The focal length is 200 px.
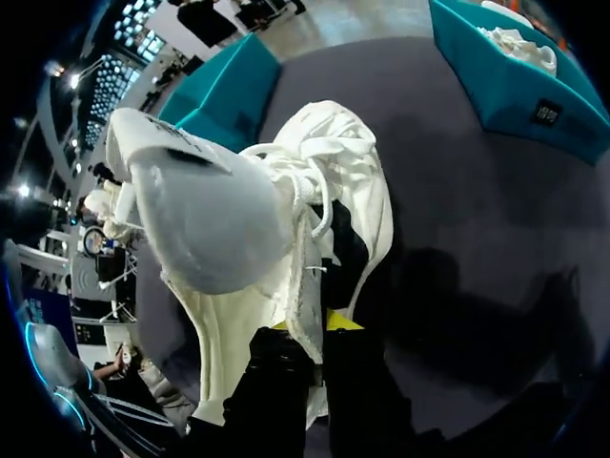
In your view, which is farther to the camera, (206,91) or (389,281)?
(206,91)

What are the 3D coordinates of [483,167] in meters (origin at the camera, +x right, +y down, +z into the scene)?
(0.221, -0.090, 0.189)

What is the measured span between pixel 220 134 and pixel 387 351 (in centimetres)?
41.7

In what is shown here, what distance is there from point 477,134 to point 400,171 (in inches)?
5.73

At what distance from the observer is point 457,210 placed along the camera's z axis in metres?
0.199

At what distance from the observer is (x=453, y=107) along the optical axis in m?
0.214

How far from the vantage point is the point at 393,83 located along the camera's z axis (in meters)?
0.261

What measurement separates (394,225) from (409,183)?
58 millimetres

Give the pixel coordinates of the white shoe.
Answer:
(286,210)

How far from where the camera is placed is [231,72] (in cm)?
25.6

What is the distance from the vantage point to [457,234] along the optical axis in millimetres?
195

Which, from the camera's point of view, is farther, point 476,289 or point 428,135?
point 428,135

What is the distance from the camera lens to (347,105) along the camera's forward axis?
0.287 meters

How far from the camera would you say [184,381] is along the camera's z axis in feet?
1.093

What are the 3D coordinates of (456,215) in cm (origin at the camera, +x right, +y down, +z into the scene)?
(16.5, -2.3, 19.9)

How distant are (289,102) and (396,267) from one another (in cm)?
36.3

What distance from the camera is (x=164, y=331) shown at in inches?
15.35

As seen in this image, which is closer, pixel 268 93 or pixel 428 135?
pixel 428 135
